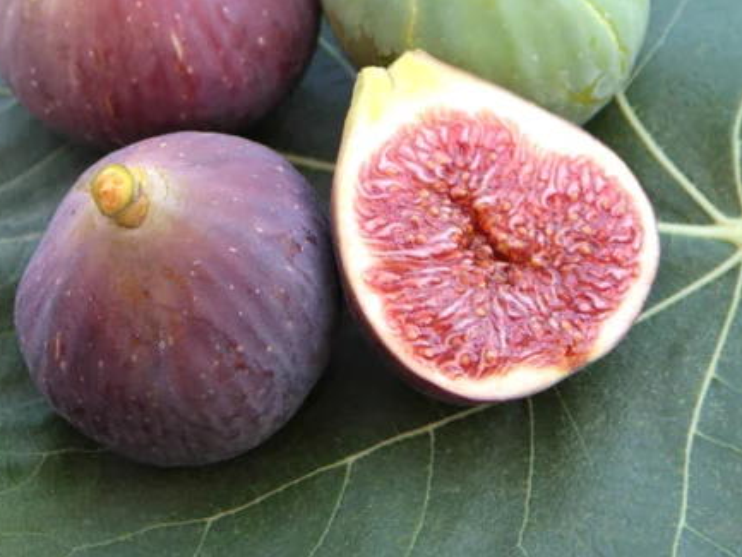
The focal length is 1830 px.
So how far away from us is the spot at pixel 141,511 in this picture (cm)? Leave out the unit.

29.3

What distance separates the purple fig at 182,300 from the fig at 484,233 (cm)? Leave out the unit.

5.0

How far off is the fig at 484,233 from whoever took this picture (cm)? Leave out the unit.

28.7

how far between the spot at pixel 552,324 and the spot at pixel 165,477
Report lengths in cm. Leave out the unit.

6.8

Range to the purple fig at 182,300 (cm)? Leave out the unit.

26.4

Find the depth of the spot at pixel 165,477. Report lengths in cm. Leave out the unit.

29.6

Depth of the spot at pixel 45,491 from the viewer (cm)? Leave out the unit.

29.4

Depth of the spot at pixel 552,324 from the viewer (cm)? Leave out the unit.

28.4

